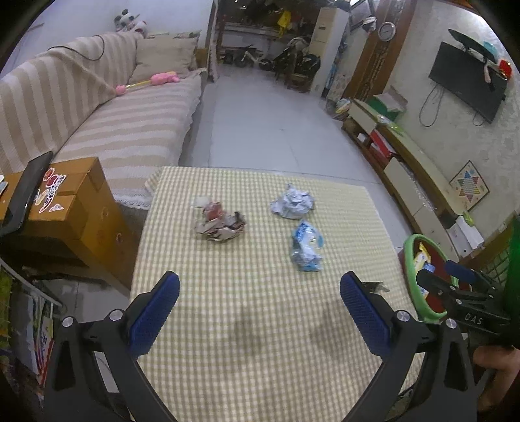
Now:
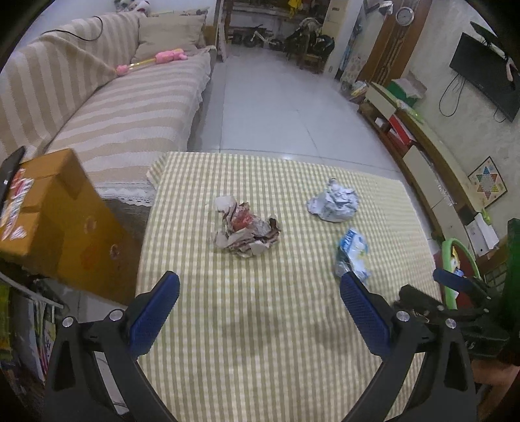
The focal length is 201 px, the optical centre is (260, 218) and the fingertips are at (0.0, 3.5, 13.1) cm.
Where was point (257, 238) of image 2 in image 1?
[226, 226]
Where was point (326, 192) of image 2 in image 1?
[284, 195]
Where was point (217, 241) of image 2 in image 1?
[196, 228]
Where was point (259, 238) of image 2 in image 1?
[228, 226]
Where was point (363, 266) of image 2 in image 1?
[313, 251]
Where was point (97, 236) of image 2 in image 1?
[108, 223]
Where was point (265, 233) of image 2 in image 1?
[232, 223]
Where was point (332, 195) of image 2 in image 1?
[289, 196]
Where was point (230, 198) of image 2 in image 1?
[208, 198]
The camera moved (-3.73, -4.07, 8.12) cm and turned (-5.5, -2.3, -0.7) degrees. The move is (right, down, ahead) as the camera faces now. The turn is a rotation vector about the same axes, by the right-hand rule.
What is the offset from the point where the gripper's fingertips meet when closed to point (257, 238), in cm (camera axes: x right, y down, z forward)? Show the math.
In image 1: (226, 226)
Lens distortion: small
Corrected for the turn = (226, 226) rotated by (5.5, 2.3, 0.7) degrees = (234, 206)
Parallax in y = 206 − 238 = -32 px
Pixels from centre = 206 − 218 = -12 px
Depth = (focal length × move down − pixels from centre × move ahead) ÷ parallax = (201 × (-4.07) − (-12) × 8.12) ÷ (-32) = (-818.07 − (-97.44)) ÷ (-32) = -720.63 ÷ (-32) = 22.5 cm
Right of the camera = (x − centre x) × depth ÷ focal length = (257 − 260) × 22.5 ÷ 201 = -0.3 cm
Down from the camera = (y − centre y) × depth ÷ focal length = (238 − 218) × 22.5 ÷ 201 = 2.2 cm
Offset = (right, down, depth) − fingertips = (-0.3, 2.2, 22.5) − (0.0, 3.5, 13.1) = (-0.3, -1.3, 9.4) cm
Would the fingertips close on that exact spot? no
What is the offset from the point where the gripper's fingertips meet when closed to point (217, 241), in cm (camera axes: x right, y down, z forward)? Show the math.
In image 1: (196, 228)
Lens distortion: small
Corrected for the turn = (196, 228) rotated by (5.5, 2.3, 0.7) degrees = (205, 208)
Parallax in y = 208 − 241 = -33 px
Pixels from centre = 208 − 218 = -10 px
Depth = (focal length × move down − pixels from centre × move ahead) ÷ parallax = (201 × (-4.07) − (-10) × 8.12) ÷ (-33) = (-818.07 − (-81.2)) ÷ (-33) = -736.87 ÷ (-33) = 22.3 cm
Right of the camera = (x − centre x) × depth ÷ focal length = (217 − 260) × 22.3 ÷ 201 = -4.8 cm
Down from the camera = (y − centre y) × depth ÷ focal length = (241 − 218) × 22.3 ÷ 201 = 2.6 cm
Offset = (right, down, depth) − fingertips = (-4.8, 2.6, 22.3) − (0.0, 3.5, 13.1) = (-4.8, -0.9, 9.2) cm
Would the fingertips close on that exact spot? no
